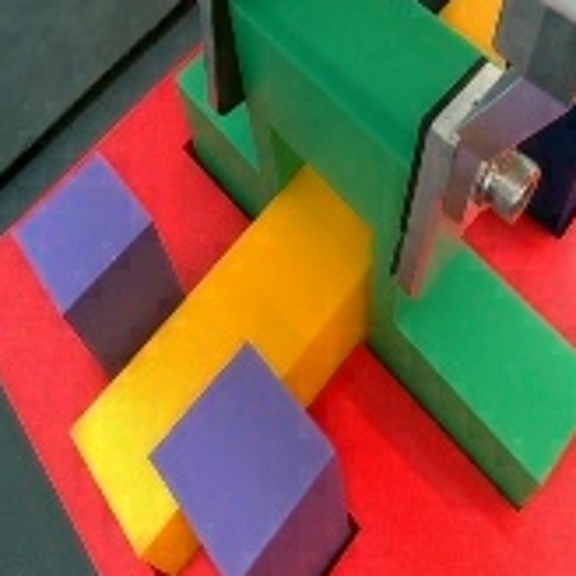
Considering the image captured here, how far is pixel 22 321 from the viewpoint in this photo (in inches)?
8.27

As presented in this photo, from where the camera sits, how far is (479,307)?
0.171m

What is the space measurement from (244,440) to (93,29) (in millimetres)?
274

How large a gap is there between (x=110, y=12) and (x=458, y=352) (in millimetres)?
270

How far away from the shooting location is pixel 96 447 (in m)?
0.155

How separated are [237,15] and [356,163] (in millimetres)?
47

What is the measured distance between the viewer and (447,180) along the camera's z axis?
0.377 ft

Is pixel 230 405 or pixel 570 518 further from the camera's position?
pixel 570 518

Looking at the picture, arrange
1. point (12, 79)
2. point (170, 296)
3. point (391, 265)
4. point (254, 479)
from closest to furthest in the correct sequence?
point (254, 479), point (391, 265), point (170, 296), point (12, 79)

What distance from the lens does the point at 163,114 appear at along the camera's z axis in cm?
24.4

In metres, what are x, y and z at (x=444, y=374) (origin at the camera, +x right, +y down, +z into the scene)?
(0.047, 0.019, 0.165)

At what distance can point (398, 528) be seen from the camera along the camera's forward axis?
0.532ft

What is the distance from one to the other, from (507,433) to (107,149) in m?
0.182

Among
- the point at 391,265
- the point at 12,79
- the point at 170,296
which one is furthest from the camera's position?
the point at 12,79

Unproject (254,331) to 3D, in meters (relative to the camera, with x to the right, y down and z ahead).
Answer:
(-0.010, 0.010, 0.163)

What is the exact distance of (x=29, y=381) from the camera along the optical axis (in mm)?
199

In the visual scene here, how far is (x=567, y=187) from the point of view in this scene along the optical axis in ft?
0.574

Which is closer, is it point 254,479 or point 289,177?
point 254,479

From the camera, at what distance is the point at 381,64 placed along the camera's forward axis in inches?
5.29

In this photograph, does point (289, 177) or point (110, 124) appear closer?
point (289, 177)

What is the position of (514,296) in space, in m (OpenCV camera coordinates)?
(0.071, 0.002, 0.171)

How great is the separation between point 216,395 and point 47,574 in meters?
0.147

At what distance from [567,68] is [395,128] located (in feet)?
0.133
